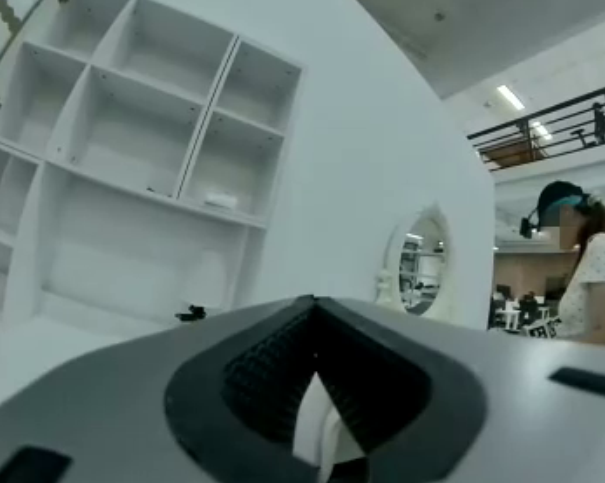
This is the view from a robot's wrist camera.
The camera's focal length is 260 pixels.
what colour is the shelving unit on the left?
white
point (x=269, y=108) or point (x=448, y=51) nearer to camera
point (x=269, y=108)
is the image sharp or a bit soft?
a bit soft and blurry
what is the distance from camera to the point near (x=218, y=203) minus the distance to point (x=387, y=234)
around -63.9cm
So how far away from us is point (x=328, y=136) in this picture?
around 121.8cm
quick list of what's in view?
A white shelving unit, an oval mirror with an ornate frame, a dark gripper, a person at the right edge, and an upper level with a black railing.
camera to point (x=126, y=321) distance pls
around 90.3cm
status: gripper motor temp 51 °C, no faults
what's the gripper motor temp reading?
The gripper motor is at 51 °C.
